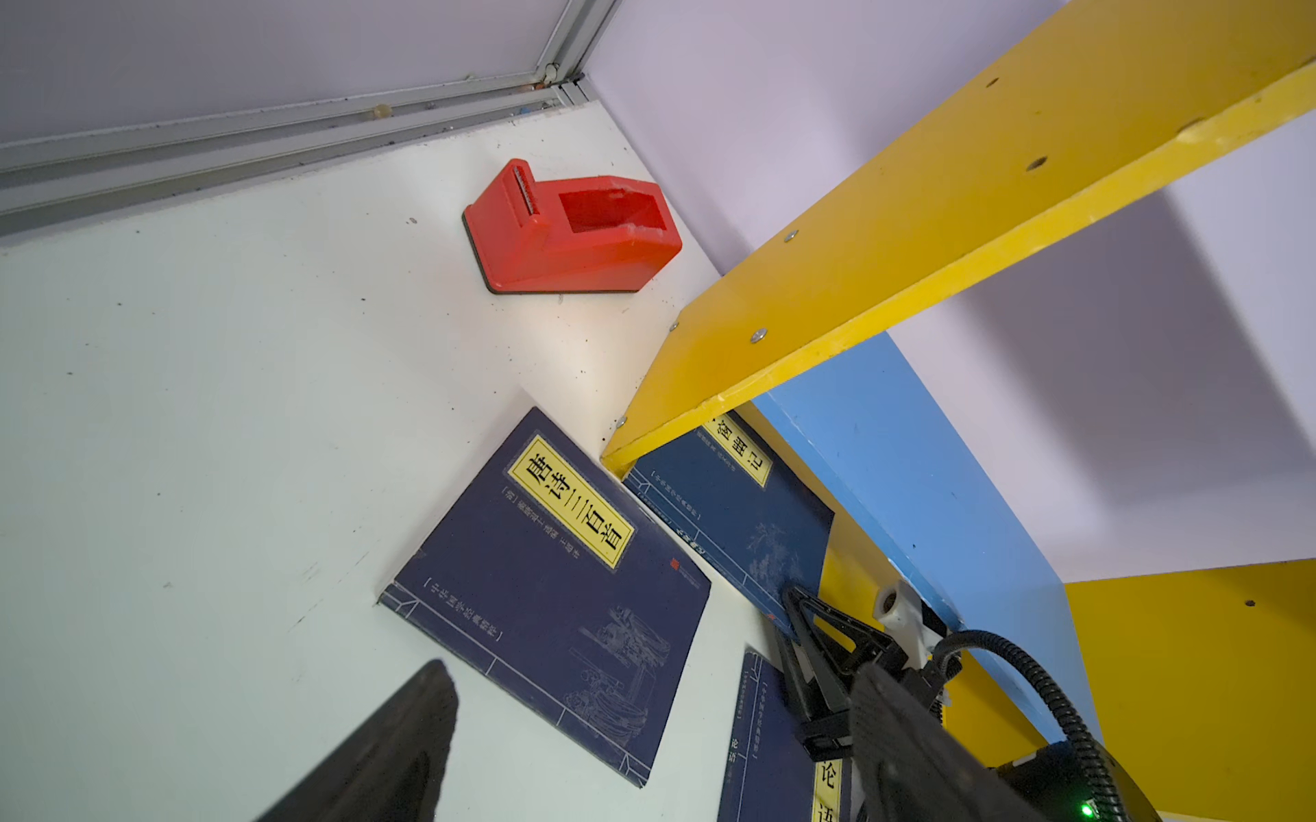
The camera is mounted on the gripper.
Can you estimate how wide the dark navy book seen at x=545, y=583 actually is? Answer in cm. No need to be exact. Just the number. 19
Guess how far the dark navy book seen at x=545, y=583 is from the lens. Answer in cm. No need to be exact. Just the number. 28
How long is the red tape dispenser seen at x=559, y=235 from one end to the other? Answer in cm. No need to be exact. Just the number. 16
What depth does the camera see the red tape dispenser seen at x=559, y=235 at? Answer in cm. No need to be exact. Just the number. 32
